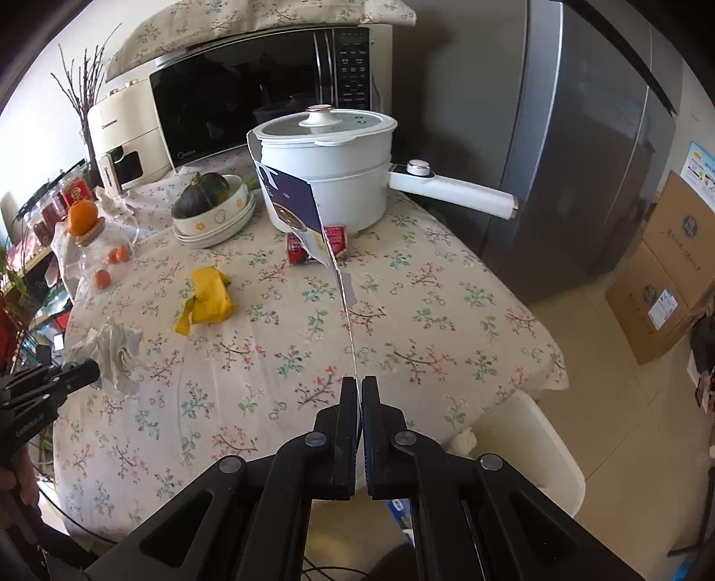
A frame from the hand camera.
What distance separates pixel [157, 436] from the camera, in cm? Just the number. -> 23.4
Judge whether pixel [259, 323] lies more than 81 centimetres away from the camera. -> no
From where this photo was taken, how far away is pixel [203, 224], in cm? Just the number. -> 38.7
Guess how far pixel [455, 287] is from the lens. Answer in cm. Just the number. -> 36.3
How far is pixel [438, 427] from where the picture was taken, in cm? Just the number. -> 24.8
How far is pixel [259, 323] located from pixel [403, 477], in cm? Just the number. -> 30.0
